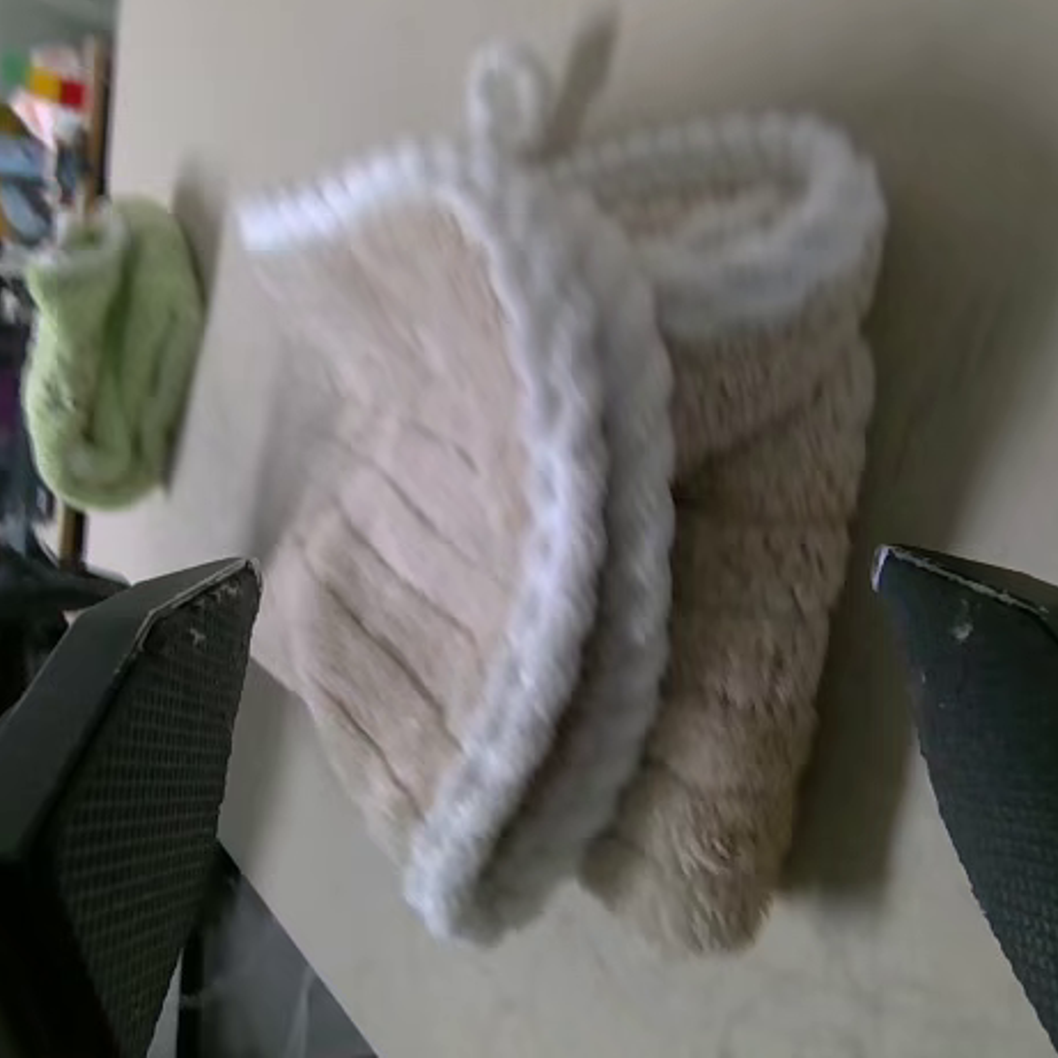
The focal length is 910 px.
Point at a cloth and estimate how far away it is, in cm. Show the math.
Location: (118, 294)
Endpoints: (110, 508), (116, 201)
Size in the image = sqrt((116 - 110)^2 + (508 - 201)^2) = 307 px
Physical size: about 14.8 cm
Depth = focal length * physical size / size in the image = 910 * 14.8 / 307 = 43.9 cm
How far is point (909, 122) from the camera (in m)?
0.12
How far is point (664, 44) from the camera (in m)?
0.16
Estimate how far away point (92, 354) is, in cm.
41.3
